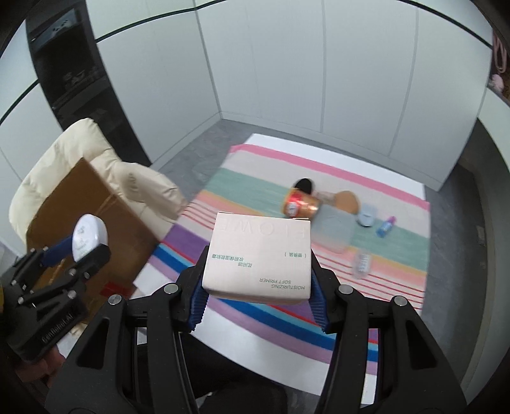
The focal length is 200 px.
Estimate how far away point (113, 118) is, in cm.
84.8
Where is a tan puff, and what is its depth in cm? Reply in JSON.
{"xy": [347, 200], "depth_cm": 38.4}
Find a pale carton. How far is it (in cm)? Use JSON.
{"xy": [260, 258], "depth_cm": 9.0}
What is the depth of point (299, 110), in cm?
115.8
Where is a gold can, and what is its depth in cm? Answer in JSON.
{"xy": [299, 203], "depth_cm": 35.3}
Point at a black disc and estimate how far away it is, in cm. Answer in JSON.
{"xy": [303, 184], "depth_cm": 41.3}
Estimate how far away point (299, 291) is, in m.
0.082
